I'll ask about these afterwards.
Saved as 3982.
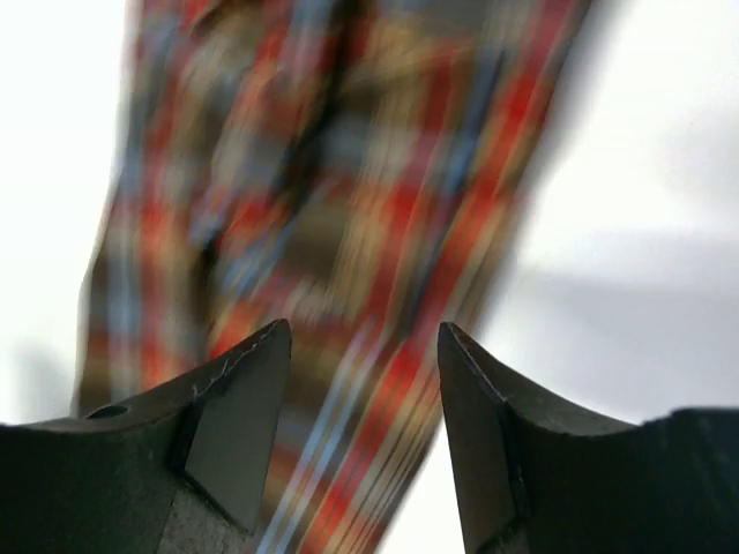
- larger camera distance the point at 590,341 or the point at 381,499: the point at 381,499
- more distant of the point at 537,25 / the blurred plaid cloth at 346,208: the blurred plaid cloth at 346,208
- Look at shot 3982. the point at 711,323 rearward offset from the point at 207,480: 13.3cm
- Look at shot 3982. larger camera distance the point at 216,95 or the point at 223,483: the point at 216,95
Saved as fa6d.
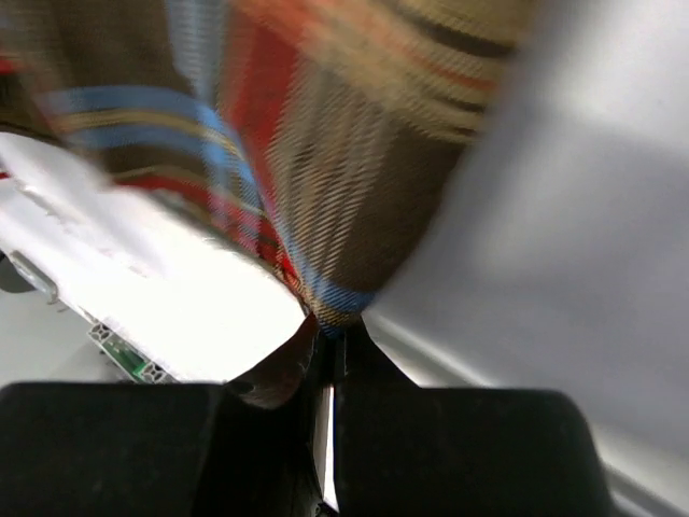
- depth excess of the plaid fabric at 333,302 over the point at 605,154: 4.5cm
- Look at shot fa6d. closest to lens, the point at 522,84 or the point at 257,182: the point at 522,84
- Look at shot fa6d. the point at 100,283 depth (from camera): 46.5cm
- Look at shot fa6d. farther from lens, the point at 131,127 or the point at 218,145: the point at 131,127
